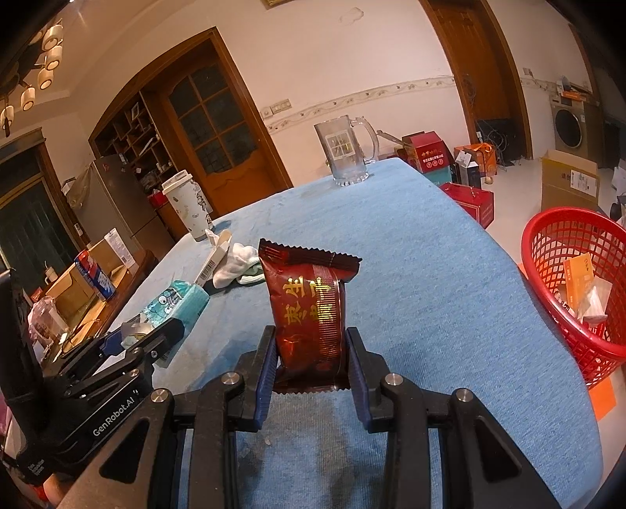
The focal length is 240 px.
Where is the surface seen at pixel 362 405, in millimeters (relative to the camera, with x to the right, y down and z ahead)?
(18, 45, 71)

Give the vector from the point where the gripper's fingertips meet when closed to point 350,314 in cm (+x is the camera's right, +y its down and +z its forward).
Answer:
(3.5, 0.2, 7.9)

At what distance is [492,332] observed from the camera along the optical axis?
13.3 cm

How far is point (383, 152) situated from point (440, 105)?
0.788m

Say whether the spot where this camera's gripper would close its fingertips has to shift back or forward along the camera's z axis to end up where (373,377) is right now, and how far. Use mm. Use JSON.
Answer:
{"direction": "back", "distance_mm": 50}

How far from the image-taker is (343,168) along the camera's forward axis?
48.1 centimetres

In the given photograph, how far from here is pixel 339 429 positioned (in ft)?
0.422

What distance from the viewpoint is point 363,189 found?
0.443 m

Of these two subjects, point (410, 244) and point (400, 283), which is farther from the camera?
point (410, 244)

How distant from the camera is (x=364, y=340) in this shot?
18.0 centimetres

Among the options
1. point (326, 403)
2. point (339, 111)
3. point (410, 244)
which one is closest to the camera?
point (326, 403)

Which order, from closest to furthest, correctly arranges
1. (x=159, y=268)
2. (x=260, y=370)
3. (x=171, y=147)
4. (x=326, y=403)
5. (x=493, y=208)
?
(x=260, y=370) → (x=326, y=403) → (x=159, y=268) → (x=493, y=208) → (x=171, y=147)

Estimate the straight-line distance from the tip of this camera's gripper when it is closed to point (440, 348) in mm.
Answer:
95

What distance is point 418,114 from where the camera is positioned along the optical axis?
166.3cm

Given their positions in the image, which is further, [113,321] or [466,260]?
[113,321]

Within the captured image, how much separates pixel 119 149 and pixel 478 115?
3.972 meters

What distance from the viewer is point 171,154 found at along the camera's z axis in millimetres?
1975

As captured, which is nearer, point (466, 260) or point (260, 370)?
point (260, 370)

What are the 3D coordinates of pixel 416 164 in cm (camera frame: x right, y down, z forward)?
(78.6, -77.6, 150.1)

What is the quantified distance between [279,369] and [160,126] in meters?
2.760

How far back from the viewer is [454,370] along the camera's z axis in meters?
0.128

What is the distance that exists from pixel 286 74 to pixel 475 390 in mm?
2257

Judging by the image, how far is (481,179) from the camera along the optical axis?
1647mm

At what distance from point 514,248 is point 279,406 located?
57.92 inches

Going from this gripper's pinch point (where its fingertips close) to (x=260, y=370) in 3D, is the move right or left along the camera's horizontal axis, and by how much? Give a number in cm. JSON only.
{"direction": "left", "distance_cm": 1.9}

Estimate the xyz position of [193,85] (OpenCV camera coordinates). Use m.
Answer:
(-1.204, -1.938, 1.736)

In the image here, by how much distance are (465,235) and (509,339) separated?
0.139m
